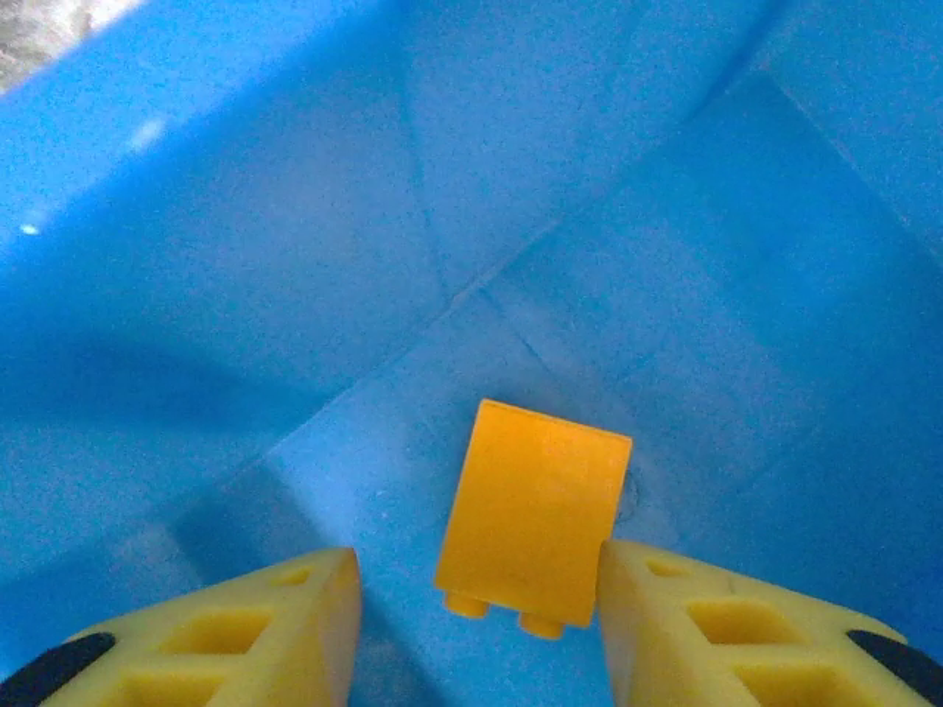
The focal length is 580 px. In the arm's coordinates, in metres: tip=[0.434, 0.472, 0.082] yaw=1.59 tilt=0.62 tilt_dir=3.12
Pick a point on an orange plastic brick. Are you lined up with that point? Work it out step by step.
Orange plastic brick: pixel (535, 507)
Going straight down, the gripper lands at: (476, 552)
Gap right in the picture ≈ 0.011 m
Gap up in the picture ≈ 0.009 m
Picture right, in the arm's axes = (cos(yaw), sin(yaw)) = (cos(1.59), sin(1.59)) = (-0.019, 1.000)
Picture up, in the arm's axes = (-sin(yaw), cos(yaw)) = (-1.000, -0.019)
Move = gap right · picture right + gap up · picture up = 0.011 · (-0.019, 1.000) + 0.009 · (-1.000, -0.019) = (-0.009, 0.011) m
Target = tip + move = (0.434, 0.472) + (-0.009, 0.011) = (0.425, 0.483) m
Length of the move = √((-0.009)² + 0.011²) = 0.014 m
Lined up (within 0.02 m)? 0.014 < 0.02, so yes
